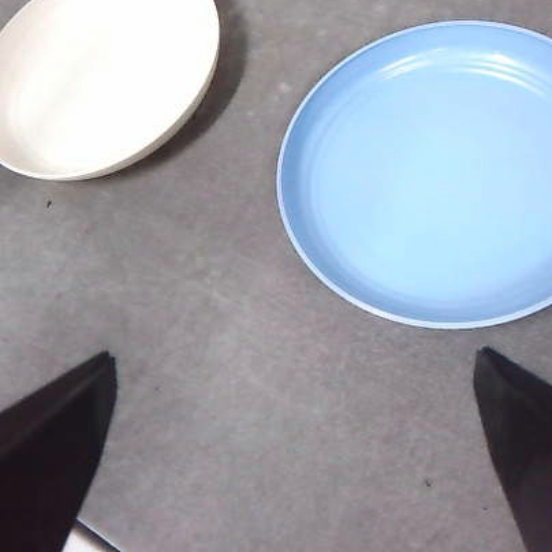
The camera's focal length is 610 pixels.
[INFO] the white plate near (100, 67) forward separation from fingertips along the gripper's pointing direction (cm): 38
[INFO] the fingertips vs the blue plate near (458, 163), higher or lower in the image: lower
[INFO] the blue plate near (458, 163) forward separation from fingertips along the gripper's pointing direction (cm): 26
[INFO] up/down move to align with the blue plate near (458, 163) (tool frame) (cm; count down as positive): +3
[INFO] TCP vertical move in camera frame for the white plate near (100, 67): up
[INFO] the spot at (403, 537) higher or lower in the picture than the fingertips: lower
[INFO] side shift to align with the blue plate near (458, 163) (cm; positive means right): +10
